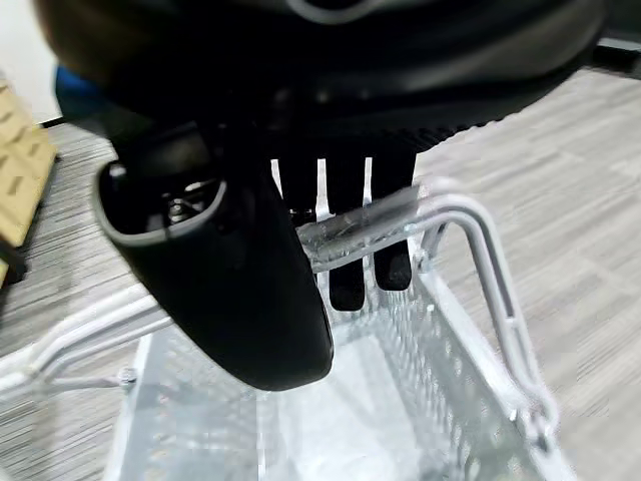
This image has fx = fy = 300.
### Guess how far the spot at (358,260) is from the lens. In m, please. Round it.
0.11 m

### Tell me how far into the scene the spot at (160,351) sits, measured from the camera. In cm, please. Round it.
25 cm

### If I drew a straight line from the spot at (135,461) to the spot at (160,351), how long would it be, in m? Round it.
0.07 m

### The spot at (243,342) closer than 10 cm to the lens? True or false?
true

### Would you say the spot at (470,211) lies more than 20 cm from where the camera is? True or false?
false

